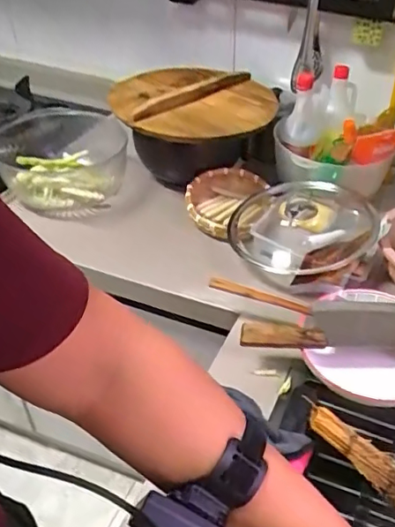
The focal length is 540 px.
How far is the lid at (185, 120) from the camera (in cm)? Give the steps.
Edge pixels: (108, 104), (278, 104)
True size ≈ 31.6 cm
Size in the image = 278 - 108 = 170 px
Distance from the camera = focal length * true size / size in the image = 540 * 31.6 / 170 = 100.4 cm
